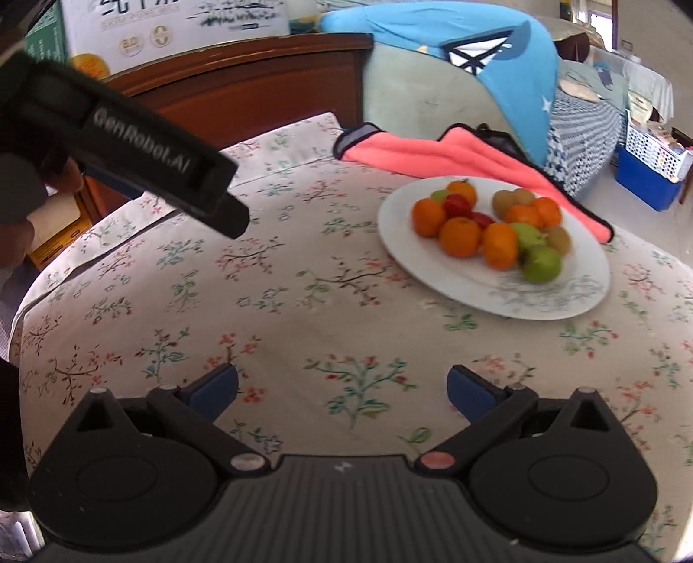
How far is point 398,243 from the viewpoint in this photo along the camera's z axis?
0.232m

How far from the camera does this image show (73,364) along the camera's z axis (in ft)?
0.576

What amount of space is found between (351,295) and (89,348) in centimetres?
20.3

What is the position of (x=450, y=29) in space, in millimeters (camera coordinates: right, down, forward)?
(147, -354, 309)

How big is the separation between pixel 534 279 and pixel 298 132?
363mm

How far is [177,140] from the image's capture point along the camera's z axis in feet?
0.252

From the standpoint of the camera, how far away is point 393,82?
43.4 centimetres

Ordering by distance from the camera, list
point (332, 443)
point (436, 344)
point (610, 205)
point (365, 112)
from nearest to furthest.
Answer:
point (332, 443) → point (436, 344) → point (365, 112) → point (610, 205)

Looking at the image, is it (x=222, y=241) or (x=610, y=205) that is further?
(x=610, y=205)

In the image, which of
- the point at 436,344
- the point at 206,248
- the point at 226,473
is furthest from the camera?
the point at 206,248

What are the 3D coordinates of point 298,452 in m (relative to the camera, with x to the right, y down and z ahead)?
(-0.020, 0.076, 0.138)

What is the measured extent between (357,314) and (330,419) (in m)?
0.071

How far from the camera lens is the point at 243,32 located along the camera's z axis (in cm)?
33.5

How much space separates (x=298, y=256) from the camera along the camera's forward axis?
24.5cm

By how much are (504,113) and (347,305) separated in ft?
1.110

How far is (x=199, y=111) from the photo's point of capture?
326mm

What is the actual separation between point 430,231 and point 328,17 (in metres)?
0.516

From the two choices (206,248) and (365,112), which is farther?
(365,112)

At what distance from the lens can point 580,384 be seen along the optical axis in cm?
14.8

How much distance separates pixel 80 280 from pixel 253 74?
0.326 m

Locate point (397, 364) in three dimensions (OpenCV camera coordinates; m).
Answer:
(0.030, 0.039, 0.171)

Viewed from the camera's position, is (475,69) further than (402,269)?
Yes

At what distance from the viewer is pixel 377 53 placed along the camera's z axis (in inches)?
16.53
